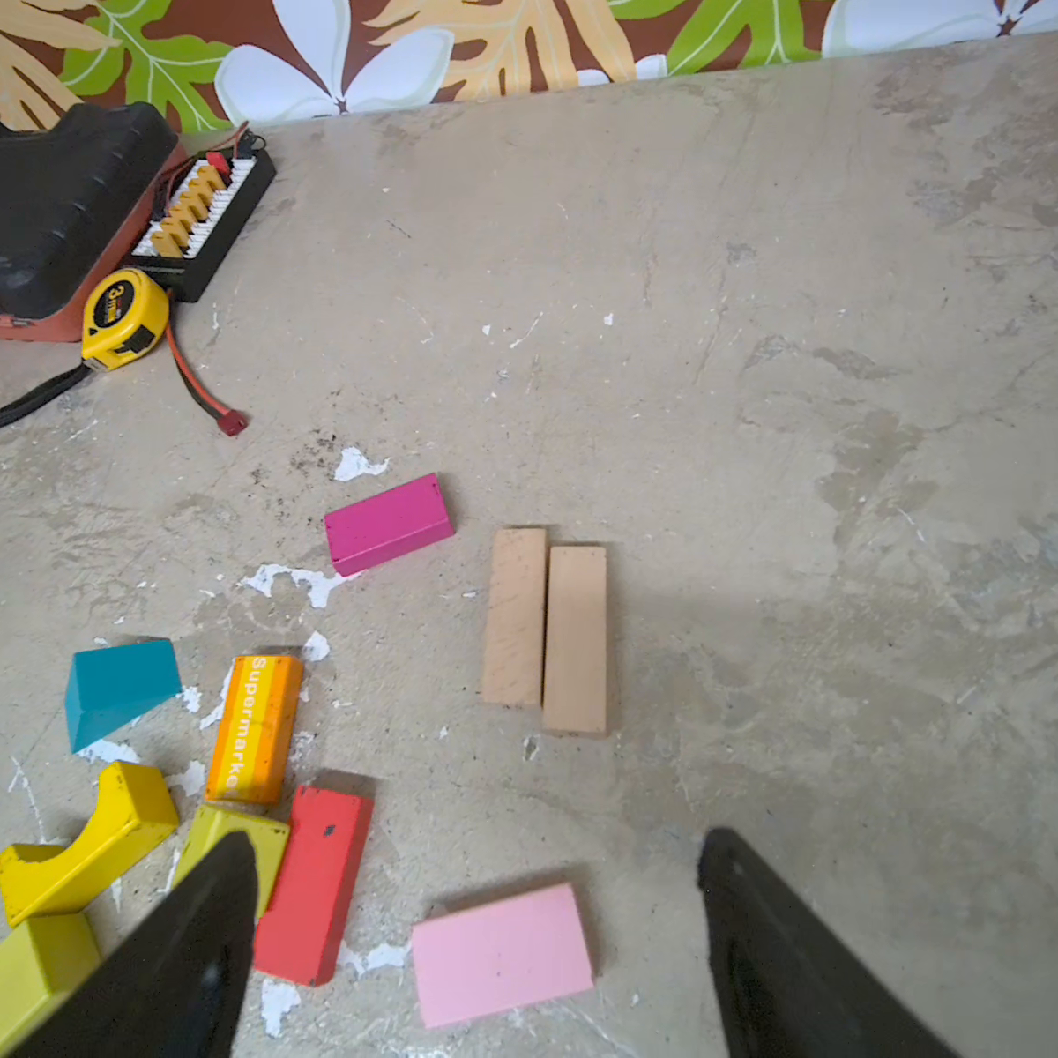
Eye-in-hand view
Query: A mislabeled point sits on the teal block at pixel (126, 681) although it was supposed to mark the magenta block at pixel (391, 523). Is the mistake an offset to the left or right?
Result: left
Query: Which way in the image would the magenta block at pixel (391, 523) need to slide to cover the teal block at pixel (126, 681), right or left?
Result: left
